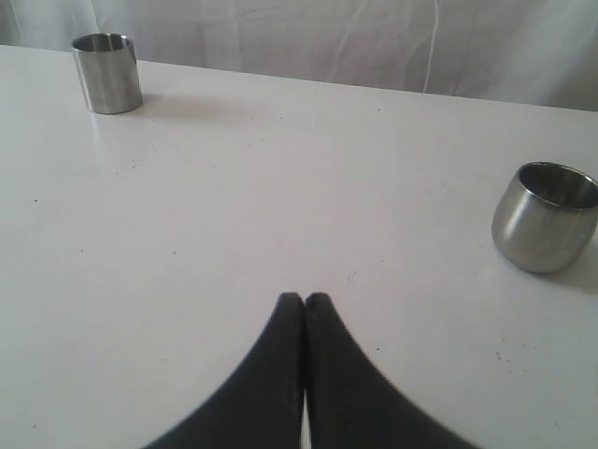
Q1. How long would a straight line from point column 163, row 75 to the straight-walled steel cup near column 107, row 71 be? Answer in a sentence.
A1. A string stretched from point column 163, row 75 to the straight-walled steel cup near column 107, row 71 would measure 17.4 centimetres.

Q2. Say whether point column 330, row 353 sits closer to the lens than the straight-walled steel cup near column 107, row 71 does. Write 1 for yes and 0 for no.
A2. 1

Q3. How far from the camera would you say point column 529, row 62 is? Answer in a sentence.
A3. The camera is separated from point column 529, row 62 by 73.4 centimetres.

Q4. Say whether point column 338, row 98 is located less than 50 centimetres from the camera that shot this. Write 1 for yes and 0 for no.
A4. 0

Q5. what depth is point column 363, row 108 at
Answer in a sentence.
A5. The estimated depth of point column 363, row 108 from the camera is 67.9 centimetres.

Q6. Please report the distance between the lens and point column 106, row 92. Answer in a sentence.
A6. Looking through the camera, point column 106, row 92 is about 58.1 centimetres away.

